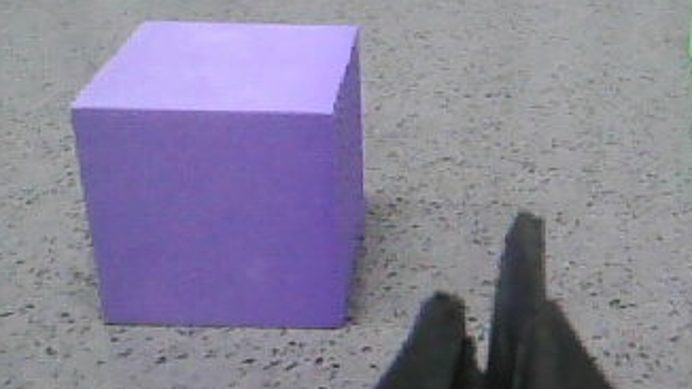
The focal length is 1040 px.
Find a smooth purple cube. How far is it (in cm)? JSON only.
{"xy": [221, 173], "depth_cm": 24.3}
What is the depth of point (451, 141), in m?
0.36
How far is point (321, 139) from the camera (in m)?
0.24
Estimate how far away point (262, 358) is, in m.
0.25
